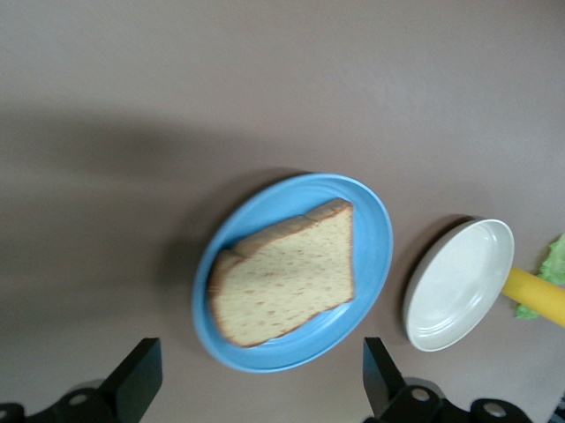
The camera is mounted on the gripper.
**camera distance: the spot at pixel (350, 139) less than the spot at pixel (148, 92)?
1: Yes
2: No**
2

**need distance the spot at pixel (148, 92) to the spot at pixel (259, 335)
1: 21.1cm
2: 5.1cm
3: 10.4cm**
1

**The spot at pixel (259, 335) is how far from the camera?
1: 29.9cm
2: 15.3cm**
1

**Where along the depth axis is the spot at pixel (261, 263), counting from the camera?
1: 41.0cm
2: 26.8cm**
2

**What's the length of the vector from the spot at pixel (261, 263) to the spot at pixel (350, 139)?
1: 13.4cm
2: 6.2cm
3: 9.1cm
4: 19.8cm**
1

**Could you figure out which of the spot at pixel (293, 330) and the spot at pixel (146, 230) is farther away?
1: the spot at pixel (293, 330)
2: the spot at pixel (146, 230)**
1

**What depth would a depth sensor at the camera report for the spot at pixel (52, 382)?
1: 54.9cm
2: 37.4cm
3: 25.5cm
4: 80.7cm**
3

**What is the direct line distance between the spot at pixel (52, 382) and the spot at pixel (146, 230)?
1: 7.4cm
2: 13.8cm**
2

